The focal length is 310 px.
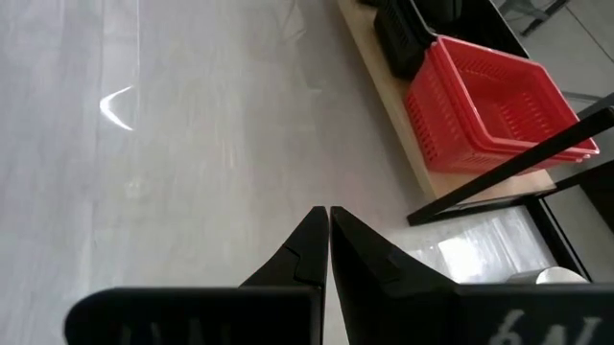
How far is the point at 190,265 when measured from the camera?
22.0cm

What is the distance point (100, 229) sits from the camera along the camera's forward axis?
20.9 cm

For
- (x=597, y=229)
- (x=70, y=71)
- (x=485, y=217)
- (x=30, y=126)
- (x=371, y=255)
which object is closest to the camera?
(x=371, y=255)

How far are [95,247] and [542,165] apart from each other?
1.179ft

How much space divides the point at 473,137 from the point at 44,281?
0.31m

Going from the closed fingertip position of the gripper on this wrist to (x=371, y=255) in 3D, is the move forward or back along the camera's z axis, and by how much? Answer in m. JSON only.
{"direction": "back", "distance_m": 0.039}

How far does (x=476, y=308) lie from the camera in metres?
0.03

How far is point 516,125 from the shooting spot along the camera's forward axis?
34.9 centimetres

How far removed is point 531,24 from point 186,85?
3.54m

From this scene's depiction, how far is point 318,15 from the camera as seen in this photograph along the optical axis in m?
0.43

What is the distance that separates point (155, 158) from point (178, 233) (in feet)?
0.21

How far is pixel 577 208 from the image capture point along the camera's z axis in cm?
189.0

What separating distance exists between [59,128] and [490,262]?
1.343ft

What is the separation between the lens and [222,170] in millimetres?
264

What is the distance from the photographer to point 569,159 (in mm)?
281

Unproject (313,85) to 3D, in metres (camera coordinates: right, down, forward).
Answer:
(0.007, -0.097, 0.356)

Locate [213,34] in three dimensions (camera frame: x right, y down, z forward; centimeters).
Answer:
(-10.1, -14.8, 33.6)

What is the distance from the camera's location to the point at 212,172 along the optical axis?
26.0 centimetres

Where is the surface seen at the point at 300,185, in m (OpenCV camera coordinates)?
(-0.006, 0.013, 0.287)

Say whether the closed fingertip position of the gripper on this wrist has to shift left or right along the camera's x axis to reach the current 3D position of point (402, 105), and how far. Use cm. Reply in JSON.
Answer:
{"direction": "right", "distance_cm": 9.0}

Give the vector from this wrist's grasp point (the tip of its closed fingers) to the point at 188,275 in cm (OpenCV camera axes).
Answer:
(-9.3, 5.4, 10.7)

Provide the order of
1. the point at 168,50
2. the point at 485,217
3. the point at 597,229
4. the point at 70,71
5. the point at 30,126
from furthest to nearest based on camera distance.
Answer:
the point at 597,229 → the point at 485,217 → the point at 168,50 → the point at 70,71 → the point at 30,126

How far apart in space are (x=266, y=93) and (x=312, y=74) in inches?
2.82

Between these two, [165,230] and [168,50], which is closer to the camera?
[165,230]

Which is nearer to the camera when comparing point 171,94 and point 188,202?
point 188,202

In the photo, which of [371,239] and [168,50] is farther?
[168,50]

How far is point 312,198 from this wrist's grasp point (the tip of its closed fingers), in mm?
175
